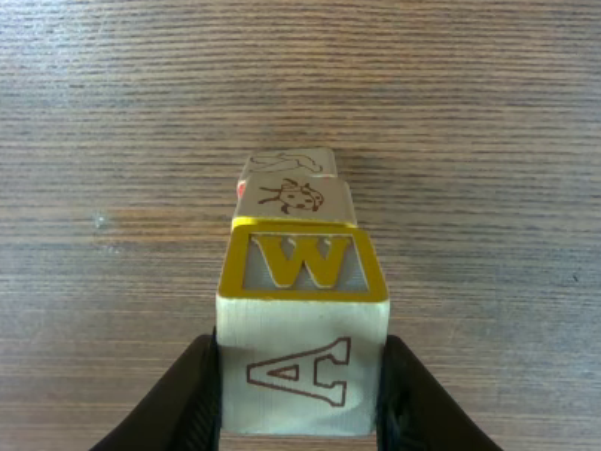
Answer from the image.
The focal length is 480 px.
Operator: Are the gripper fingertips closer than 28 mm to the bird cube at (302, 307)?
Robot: yes
